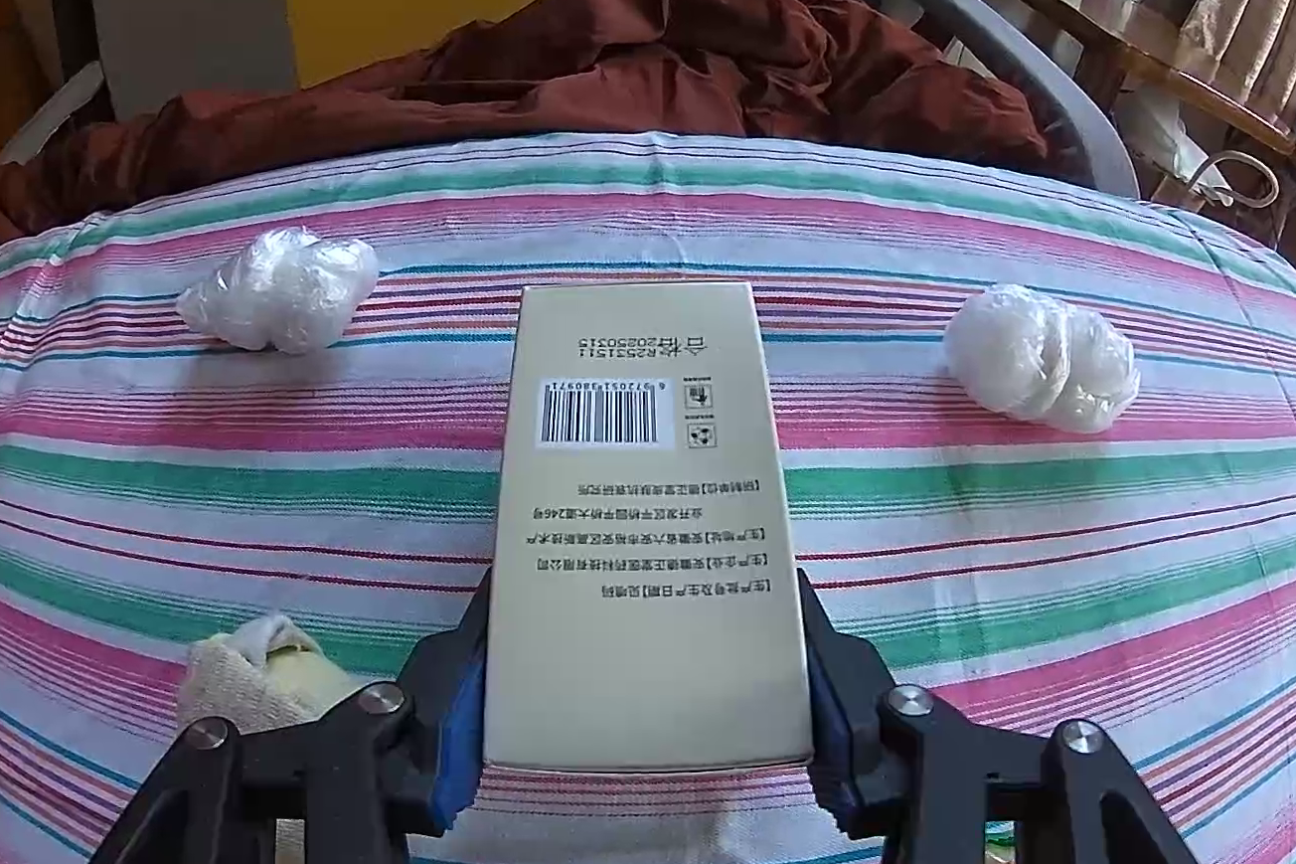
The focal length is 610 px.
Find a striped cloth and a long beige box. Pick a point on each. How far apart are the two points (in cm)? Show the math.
Striped cloth: at (1055, 521), depth ≈ 15.5 cm
Long beige box: at (643, 521), depth ≈ 10.0 cm
Difference across the image ≈ 12.7 cm
Depth difference = 15.5 - 10.0 = 5.5 cm
Straight-line distance = √(difference across the image² + depth difference²) = √(12.7² + 5.5²) = 13.8 cm
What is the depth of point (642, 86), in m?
0.327
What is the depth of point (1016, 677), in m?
0.131
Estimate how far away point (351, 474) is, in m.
0.159
